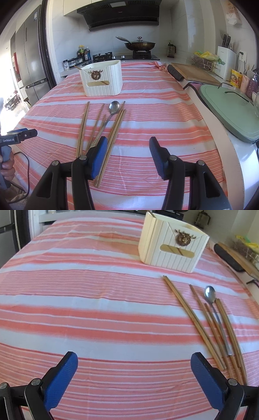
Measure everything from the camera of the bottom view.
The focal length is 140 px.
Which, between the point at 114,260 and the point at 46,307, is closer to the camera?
the point at 46,307

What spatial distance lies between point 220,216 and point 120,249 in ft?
3.339

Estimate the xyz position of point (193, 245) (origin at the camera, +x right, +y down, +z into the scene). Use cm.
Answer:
(15.6, -17.1, 27.5)

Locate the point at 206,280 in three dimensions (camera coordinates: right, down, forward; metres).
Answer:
(0.223, -0.102, 0.341)

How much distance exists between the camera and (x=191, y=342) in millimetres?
196

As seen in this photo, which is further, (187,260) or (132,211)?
(132,211)

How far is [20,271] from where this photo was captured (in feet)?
0.789

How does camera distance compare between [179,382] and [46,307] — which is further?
[46,307]

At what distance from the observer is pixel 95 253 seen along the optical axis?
321 millimetres

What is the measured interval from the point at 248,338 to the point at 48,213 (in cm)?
104.4

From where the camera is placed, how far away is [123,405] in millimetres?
126

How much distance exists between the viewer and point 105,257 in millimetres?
313

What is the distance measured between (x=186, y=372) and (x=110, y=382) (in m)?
0.101

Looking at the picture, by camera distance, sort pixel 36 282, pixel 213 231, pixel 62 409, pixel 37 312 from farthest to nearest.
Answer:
pixel 213 231, pixel 36 282, pixel 37 312, pixel 62 409

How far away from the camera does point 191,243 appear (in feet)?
0.890

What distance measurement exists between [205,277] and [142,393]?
0.361 meters

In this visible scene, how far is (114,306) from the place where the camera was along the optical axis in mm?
217

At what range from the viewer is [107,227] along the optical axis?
1.610 feet

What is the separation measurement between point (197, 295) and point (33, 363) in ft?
1.080

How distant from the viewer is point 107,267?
0.933 ft

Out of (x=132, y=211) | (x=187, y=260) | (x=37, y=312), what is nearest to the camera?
(x=37, y=312)

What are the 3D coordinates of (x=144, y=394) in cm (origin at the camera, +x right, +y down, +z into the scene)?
(1.7, 9.3, 13.8)

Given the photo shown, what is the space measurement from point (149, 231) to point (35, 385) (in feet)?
1.097
